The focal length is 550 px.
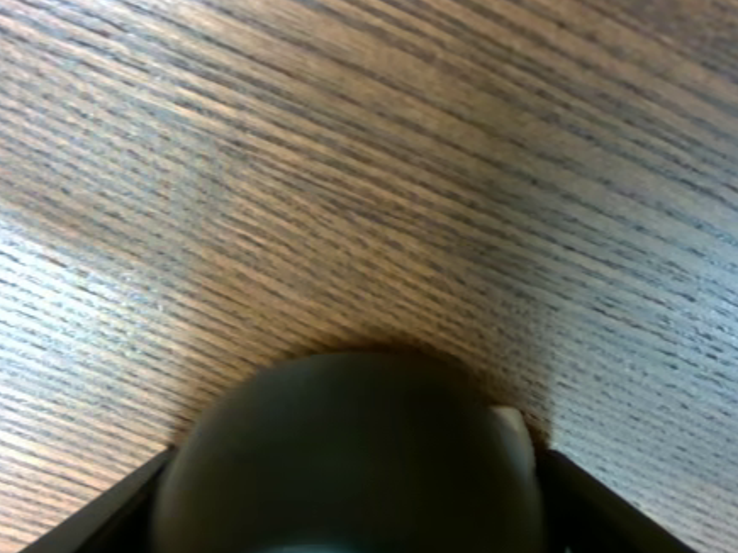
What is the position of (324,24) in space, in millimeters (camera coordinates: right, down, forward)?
(-5, -30, 67)

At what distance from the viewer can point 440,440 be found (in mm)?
69

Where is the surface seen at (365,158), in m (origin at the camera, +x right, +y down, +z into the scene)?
(0.000, -0.016, 0.074)

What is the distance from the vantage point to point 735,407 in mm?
93

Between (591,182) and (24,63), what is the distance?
0.075 m

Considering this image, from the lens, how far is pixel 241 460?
0.221 ft

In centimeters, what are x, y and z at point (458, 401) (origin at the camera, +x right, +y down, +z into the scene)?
(1.2, 1.7, 7.6)

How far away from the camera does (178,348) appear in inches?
3.37

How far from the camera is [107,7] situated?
0.214ft

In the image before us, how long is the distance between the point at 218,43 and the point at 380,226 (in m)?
0.031

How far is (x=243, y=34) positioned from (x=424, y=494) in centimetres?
5.9

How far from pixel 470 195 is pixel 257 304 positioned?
3.5cm

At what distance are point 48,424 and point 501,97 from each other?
0.289 feet

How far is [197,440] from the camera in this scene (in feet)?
0.246

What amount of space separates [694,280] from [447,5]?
0.054 metres

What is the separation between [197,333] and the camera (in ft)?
0.277

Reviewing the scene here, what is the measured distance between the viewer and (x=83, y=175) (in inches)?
2.91

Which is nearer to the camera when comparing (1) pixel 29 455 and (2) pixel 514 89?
(2) pixel 514 89

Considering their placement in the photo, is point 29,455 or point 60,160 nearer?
point 60,160

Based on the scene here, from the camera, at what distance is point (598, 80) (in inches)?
2.76
